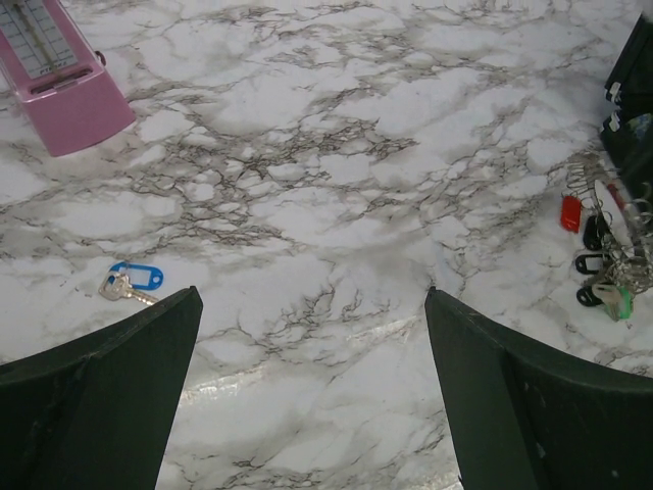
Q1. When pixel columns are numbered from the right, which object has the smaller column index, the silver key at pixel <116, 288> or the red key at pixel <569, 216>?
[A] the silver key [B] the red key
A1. [B] the red key

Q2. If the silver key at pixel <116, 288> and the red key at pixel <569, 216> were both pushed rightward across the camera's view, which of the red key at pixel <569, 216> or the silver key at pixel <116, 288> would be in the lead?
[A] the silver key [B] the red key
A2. [B] the red key

